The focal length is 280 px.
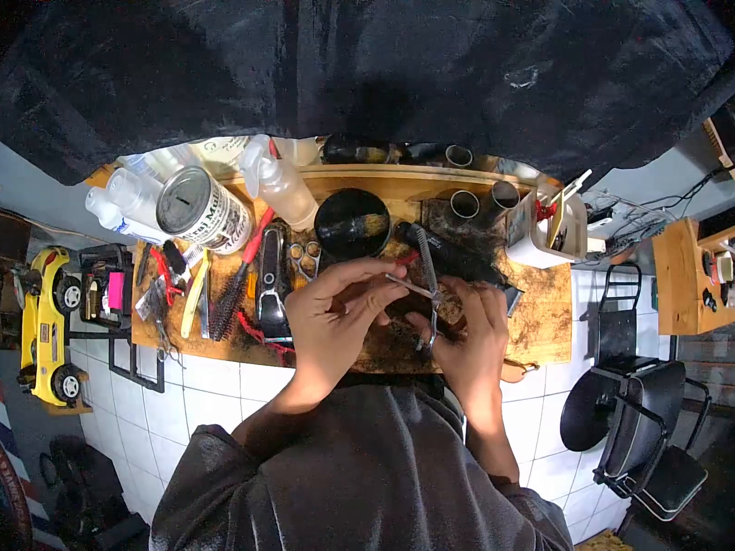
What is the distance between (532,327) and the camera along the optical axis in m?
0.372

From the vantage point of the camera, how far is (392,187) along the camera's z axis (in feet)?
1.320

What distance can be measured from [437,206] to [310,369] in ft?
0.927

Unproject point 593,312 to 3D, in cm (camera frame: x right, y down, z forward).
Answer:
(123.2, 19.3, 116.1)

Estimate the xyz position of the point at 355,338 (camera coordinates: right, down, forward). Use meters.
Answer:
(-0.010, 0.050, 0.223)

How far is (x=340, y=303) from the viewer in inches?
9.68

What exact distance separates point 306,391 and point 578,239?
0.381m

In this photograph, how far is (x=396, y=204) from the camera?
0.405 metres

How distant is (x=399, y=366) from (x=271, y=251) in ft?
0.767

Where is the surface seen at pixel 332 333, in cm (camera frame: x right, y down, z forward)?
(-2.7, 4.5, 21.3)

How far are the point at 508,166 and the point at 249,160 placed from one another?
0.351 meters

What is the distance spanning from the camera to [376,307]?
217mm

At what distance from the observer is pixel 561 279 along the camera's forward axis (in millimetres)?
377

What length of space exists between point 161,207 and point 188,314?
182 millimetres

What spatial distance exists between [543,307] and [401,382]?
0.805ft

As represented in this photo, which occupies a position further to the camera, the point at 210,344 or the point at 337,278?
the point at 210,344

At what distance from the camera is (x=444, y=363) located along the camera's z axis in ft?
0.866

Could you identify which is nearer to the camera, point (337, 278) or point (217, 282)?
point (337, 278)

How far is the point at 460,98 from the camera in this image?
1.099ft

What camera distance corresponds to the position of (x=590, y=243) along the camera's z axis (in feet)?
2.324
